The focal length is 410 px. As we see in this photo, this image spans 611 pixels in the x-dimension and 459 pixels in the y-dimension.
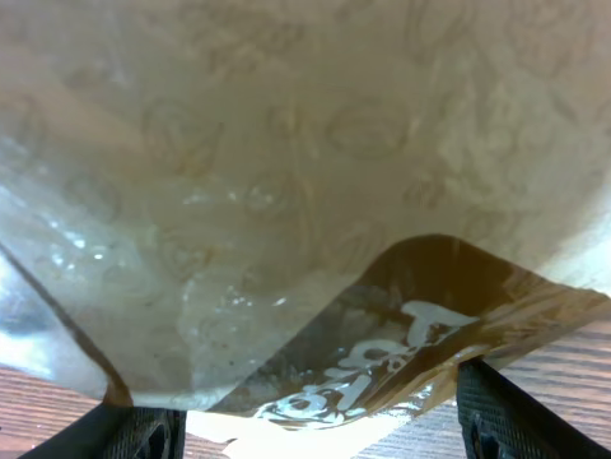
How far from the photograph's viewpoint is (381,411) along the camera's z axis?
0.103 meters

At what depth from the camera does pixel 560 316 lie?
0.081 m

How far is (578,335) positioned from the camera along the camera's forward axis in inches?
3.26

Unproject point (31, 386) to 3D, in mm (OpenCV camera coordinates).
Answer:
(-82, 47, 128)

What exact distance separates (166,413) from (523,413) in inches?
2.53

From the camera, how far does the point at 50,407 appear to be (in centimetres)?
13.3

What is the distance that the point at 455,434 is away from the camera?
0.352 feet

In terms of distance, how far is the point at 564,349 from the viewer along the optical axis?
86 mm

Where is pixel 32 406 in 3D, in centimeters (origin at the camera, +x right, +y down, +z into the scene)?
(-8.5, 5.5, 13.4)

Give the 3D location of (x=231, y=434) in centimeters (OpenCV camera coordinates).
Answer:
(-2.2, 6.1, 12.4)

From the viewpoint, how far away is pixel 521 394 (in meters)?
0.072

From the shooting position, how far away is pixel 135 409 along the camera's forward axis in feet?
0.228

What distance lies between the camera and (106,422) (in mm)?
65

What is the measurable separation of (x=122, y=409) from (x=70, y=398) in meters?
0.075
